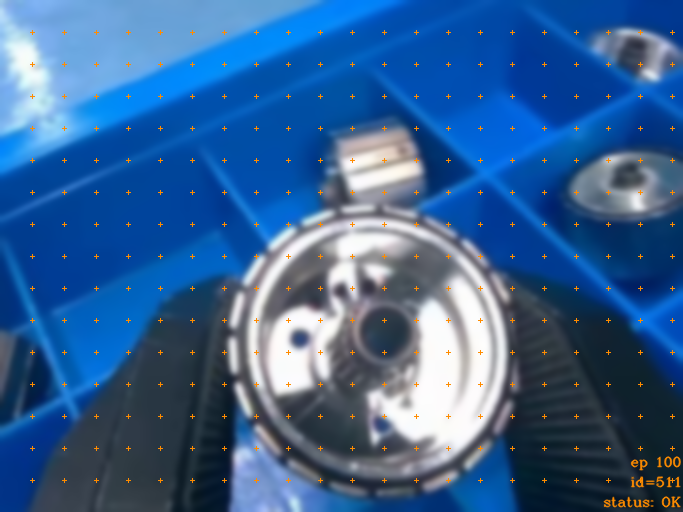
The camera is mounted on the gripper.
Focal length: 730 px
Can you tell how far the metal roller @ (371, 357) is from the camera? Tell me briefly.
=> About 3.5 inches from the camera.
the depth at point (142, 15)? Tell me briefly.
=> Close to 11.2 inches.
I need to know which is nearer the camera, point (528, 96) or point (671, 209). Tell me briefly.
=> Pretty sure it's point (671, 209).
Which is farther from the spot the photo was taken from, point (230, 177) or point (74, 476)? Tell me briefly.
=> Point (230, 177) is more distant.
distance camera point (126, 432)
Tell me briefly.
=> Depth: 2.7 inches.
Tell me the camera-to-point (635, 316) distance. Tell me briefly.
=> Around 6.3 inches.
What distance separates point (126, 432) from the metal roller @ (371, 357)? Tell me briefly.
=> roughly 1.2 inches
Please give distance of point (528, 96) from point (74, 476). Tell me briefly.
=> roughly 7.9 inches
